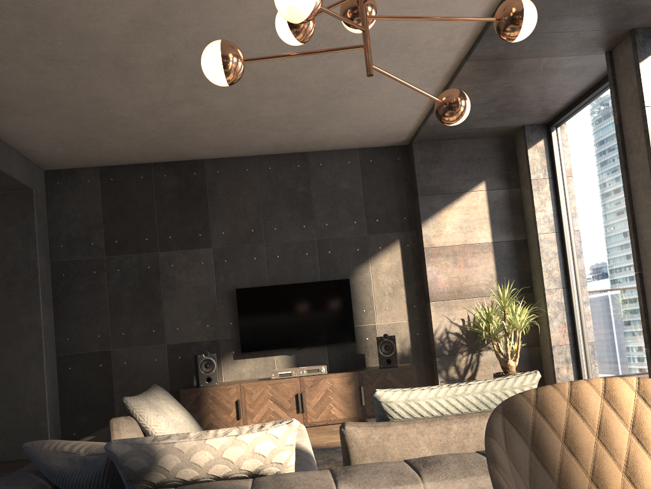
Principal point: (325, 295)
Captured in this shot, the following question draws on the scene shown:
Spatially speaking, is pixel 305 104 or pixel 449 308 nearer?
pixel 305 104

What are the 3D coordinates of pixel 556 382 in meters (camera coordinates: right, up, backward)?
(2.43, -0.91, -5.91)

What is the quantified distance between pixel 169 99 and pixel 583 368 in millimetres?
4834

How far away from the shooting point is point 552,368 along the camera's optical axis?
19.6ft

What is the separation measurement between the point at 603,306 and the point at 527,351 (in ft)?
3.46

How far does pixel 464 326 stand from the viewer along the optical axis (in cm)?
622

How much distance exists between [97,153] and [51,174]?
29.2 inches

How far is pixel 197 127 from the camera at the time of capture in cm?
540

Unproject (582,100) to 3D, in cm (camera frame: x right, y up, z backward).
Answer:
(248, 188, -541)

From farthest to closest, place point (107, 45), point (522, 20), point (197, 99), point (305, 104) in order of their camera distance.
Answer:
point (305, 104) → point (197, 99) → point (107, 45) → point (522, 20)

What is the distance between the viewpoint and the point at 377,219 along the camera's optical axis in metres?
6.43

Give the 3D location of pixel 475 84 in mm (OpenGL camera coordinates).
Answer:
(1319, 1854, -4926)

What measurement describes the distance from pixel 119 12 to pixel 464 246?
164 inches

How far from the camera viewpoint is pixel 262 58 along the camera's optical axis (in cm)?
246

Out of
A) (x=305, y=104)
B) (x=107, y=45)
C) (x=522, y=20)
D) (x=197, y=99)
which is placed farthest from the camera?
(x=305, y=104)

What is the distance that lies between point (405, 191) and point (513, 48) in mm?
2332

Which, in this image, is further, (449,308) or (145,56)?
(449,308)

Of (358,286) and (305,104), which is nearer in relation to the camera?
(305,104)

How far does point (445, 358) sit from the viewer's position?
6.17 metres

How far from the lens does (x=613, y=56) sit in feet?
14.8

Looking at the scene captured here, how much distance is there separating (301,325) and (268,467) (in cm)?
466

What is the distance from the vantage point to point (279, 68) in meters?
4.39

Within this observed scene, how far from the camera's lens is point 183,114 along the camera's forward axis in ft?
16.6
